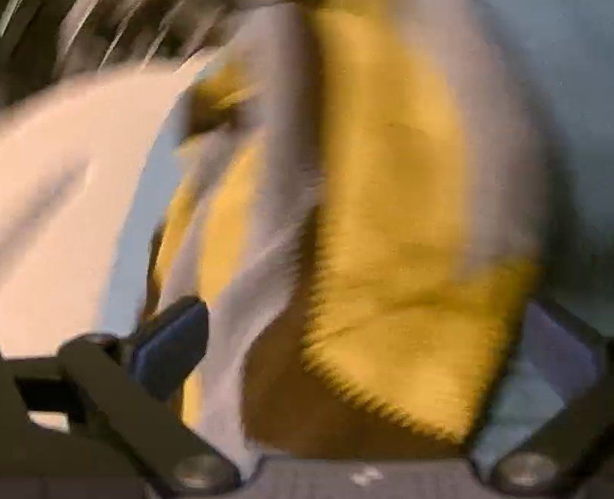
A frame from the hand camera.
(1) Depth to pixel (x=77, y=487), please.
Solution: Roughly 61 mm from the viewpoint.
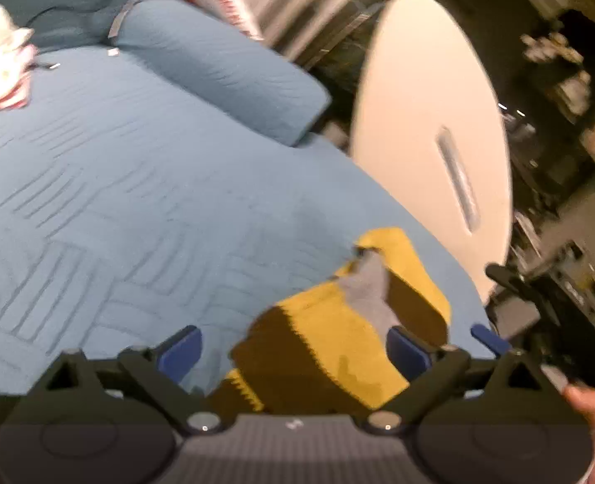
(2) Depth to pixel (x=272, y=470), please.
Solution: Roughly 47 mm from the viewpoint.
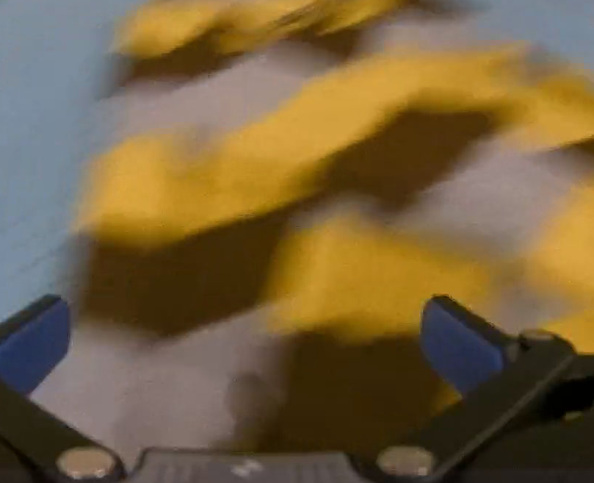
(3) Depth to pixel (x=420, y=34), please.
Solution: Roughly 455 mm from the viewpoint.
